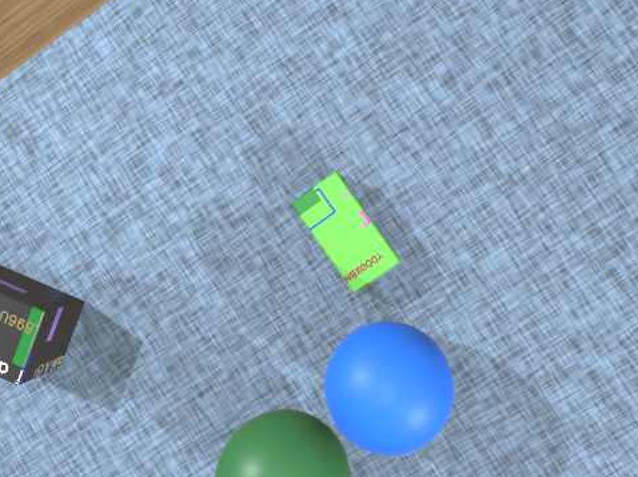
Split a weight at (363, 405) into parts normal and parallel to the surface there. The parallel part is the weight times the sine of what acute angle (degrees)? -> 21
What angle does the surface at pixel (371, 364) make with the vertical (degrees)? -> 54
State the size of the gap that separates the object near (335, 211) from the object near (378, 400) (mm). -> 16
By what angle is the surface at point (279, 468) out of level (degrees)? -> 36
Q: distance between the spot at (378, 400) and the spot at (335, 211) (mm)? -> 88
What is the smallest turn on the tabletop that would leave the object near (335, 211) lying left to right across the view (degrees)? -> 55
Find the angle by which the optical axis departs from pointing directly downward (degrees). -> 8
